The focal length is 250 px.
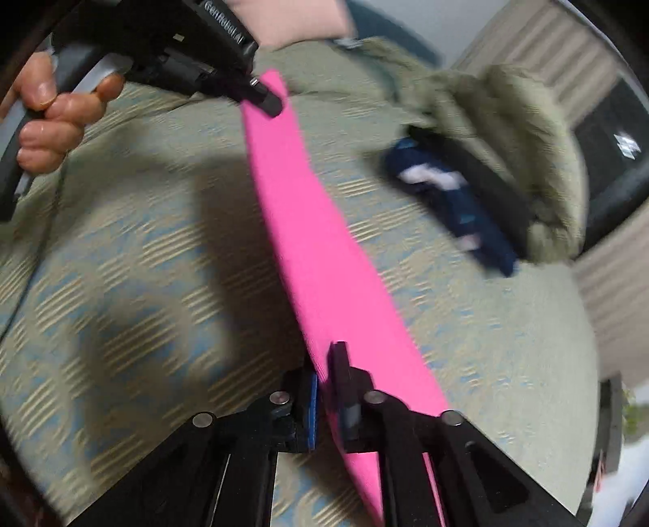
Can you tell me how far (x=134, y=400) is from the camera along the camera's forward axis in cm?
12.9

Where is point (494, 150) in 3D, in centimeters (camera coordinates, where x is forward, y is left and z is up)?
(54.0, -50.2, 39.9)

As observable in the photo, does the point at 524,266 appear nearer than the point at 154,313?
No

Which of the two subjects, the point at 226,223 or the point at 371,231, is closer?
the point at 226,223

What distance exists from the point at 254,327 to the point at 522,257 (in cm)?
42.3

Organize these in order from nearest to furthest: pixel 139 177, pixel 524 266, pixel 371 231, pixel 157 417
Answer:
pixel 157 417
pixel 139 177
pixel 371 231
pixel 524 266

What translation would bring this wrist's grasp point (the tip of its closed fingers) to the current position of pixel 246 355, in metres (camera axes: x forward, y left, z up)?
(0.054, 0.064, -0.019)

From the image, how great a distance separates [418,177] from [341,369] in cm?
33.1

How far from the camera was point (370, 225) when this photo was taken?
303 mm

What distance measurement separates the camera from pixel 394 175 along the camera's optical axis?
0.382 m

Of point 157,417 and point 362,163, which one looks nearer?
point 157,417

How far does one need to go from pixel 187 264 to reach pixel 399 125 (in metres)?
0.570

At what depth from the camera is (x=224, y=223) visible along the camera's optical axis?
0.222 metres

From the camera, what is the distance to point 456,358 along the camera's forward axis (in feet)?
0.883

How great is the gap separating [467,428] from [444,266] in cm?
31.2

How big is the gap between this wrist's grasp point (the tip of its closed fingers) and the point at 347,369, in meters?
0.037

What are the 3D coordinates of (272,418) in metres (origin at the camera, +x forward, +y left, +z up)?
(0.068, 0.016, -0.041)

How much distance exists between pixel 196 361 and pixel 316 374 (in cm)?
11.8

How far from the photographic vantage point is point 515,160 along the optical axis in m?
0.497

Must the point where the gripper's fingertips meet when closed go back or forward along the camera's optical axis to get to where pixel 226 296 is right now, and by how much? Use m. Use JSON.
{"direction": "forward", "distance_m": 0.067}

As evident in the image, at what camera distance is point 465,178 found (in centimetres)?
31.9

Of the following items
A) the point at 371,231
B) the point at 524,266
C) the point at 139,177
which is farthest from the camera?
the point at 524,266

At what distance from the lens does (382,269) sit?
27.7 centimetres

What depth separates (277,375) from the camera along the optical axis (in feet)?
0.611

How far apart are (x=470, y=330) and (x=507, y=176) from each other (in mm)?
557

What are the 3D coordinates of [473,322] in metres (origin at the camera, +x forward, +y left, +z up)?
(0.313, -0.213, -0.055)

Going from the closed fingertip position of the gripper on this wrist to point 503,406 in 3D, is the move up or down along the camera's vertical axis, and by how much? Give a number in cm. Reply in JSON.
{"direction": "down", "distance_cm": 14.5}
